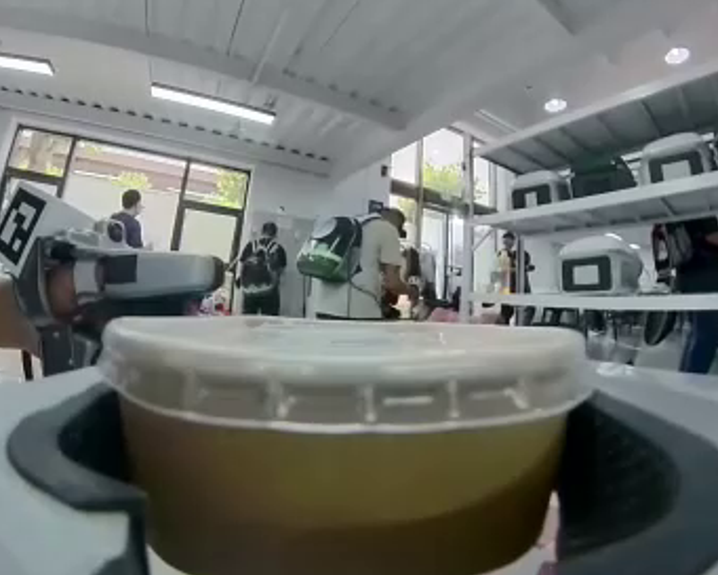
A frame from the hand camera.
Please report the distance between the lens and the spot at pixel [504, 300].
1.610 meters
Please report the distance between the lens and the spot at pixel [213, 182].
4.273 meters
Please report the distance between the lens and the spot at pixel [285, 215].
4.658 meters
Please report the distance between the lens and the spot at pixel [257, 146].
4.277 meters
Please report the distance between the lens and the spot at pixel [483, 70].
2.205 meters
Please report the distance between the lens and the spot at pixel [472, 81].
2.316 meters
